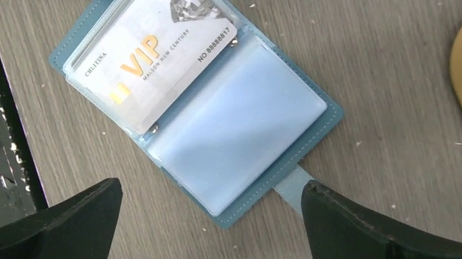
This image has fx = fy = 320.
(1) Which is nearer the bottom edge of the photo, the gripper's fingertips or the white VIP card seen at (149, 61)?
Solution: The gripper's fingertips.
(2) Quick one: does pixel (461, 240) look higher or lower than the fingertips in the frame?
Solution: Lower.
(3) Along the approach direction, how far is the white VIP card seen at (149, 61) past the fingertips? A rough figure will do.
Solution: Roughly 76 millimeters.
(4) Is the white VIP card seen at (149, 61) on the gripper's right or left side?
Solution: Left.
